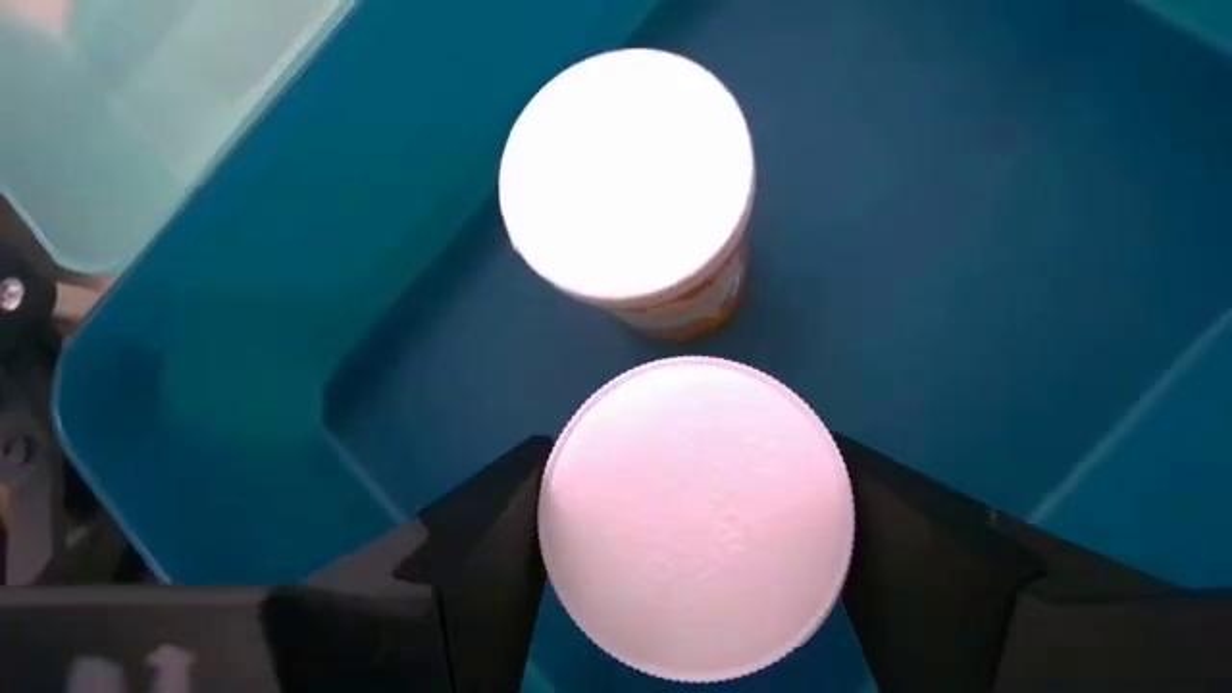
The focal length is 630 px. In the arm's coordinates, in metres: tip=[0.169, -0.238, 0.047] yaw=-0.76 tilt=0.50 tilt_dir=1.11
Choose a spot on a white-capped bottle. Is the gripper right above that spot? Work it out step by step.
White-capped bottle: pixel (695, 518)
Going straight down, the gripper lands at: (679, 461)
Error right in the picture ~ 0.003 m
Error up in the picture ~ -0.006 m
Picture right, in the arm's axes = (cos(yaw), sin(yaw)) = (cos(-0.76), sin(-0.76)) = (0.725, -0.689)
Picture up, in the arm's axes = (-sin(yaw), cos(yaw)) = (0.689, 0.725)
Move = error right * picture right + error up * picture up = 0.003 * (0.725, -0.689) + (-0.006) * (0.689, 0.725) = (-0.002, -0.006) m
Goal = tip + move = (0.169, -0.238) + (-0.002, -0.006) = (0.167, -0.244) m
Distance to move = sqrt((-0.002)**2 + (-0.006)**2) = 0.006 m
Lined up (within 0.02 m)? 0.006 < 0.02, so yes
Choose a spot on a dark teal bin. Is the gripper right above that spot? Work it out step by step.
Dark teal bin: pixel (1001, 251)
Going straight down, the gripper lands at: (679, 461)
Error right in the picture ~ 0.081 m
Error up in the picture ~ 0.052 m
Picture right, in the arm's axes = (cos(yaw), sin(yaw)) = (cos(-0.76), sin(-0.76)) = (0.725, -0.689)
Picture up, in the arm's axes = (-sin(yaw), cos(yaw)) = (0.689, 0.725)
Move = error right * picture right + error up * picture up = 0.081 * (0.725, -0.689) + 0.052 * (0.689, 0.725) = (0.095, -0.018) m
Goal = tip + move = (0.169, -0.238) + (0.095, -0.018) = (0.264, -0.256) m
Distance to move = sqrt(0.095**2 + (-0.018)**2) = 0.097 m
Lined up (within 0.02 m)? 0.097 >= 0.02, so no
